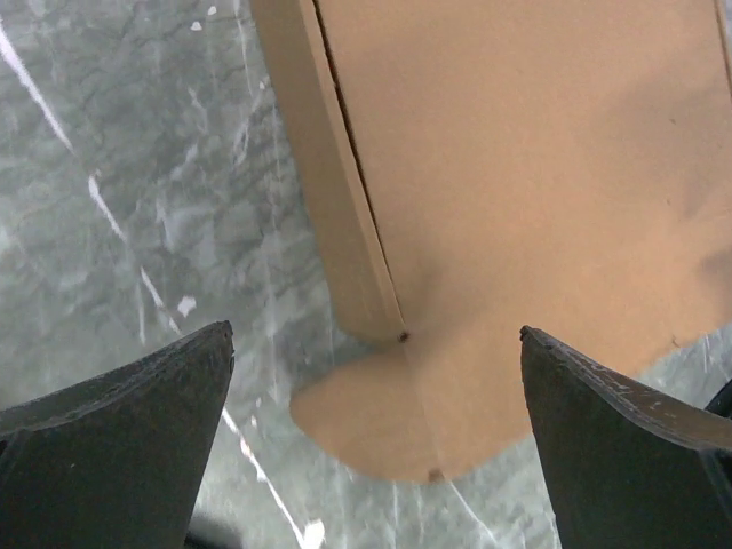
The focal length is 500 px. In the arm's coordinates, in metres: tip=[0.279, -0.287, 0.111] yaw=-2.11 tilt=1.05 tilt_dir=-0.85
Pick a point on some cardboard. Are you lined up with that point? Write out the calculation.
Cardboard: pixel (512, 130)
Where the gripper would land if lowered straight down: (287, 328)
Error right in the picture ≈ 0.076 m
Error up in the picture ≈ 0.087 m
Picture right, in the arm's axes = (cos(yaw), sin(yaw)) = (cos(-2.11), sin(-2.11)) = (-0.513, -0.858)
Picture up, in the arm's axes = (-sin(yaw), cos(yaw)) = (0.858, -0.513)
Move = error right × picture right + error up × picture up = 0.076 × (-0.513, -0.858) + 0.087 × (0.858, -0.513) = (0.036, -0.110) m
Goal = tip + move = (0.279, -0.287) + (0.036, -0.110) = (0.315, -0.397) m
Length of the move = √(0.036² + (-0.110)²) = 0.116 m
Lined up (within 0.02 m)? 0.116 ≥ 0.02, so no
